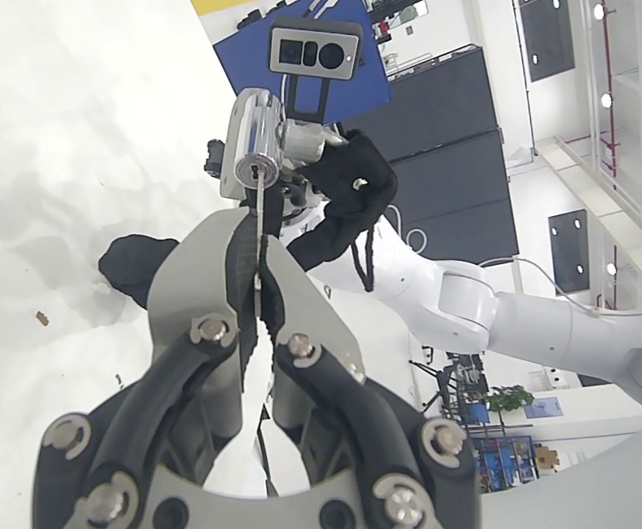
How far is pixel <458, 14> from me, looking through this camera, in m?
Pixel <458, 14> lies at roughly 5.7 m from the camera.

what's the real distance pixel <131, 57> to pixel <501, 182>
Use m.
Going straight from pixel <131, 57> to pixel <501, 182> covers 4.3 m.

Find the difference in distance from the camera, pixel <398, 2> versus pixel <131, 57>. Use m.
The depth of pixel <398, 2> exceeds that of pixel <131, 57> by 2.0 m.

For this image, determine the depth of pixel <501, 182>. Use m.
Pixel <501, 182> appears at a camera distance of 4.2 m.

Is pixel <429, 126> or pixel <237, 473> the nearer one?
Of pixel <429, 126> and pixel <237, 473>, the camera is closer to pixel <237, 473>.

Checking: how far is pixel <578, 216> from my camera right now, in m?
The distance between the lens and pixel <578, 216> is 6.5 m.

